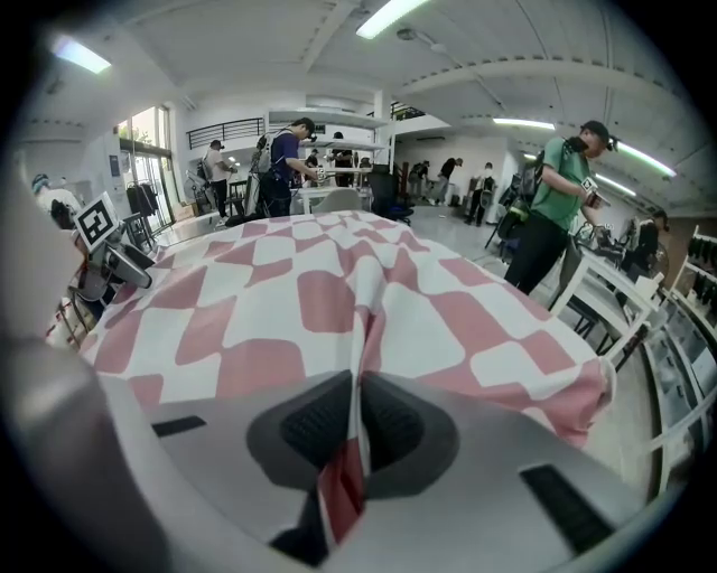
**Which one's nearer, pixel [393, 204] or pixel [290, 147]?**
pixel [290, 147]

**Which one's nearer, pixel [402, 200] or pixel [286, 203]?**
pixel [286, 203]

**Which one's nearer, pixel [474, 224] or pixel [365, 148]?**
pixel [365, 148]

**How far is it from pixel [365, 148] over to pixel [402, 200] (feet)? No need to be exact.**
approx. 4 ft

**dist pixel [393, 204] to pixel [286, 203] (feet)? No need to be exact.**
approx. 5 ft

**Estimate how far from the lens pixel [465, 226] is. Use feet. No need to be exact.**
approx. 12 ft

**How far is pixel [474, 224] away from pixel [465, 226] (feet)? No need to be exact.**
approx. 2 ft

